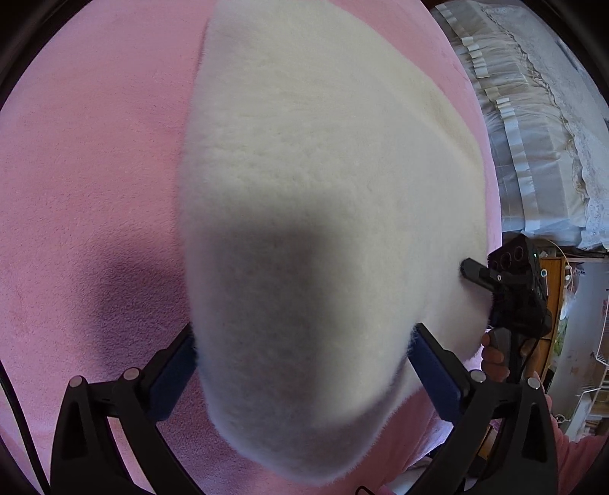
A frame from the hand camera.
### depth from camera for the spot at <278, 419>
Somewhere near 9.1 centimetres.

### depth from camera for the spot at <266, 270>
Somewhere near 9.0 centimetres.

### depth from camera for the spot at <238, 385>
Somewhere near 9.0 centimetres.

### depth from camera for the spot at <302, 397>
Somewhere near 9.3 centimetres.

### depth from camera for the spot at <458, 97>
Somewhere near 28.5 centimetres.

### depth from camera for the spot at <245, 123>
Somewhere near 8.7 centimetres.

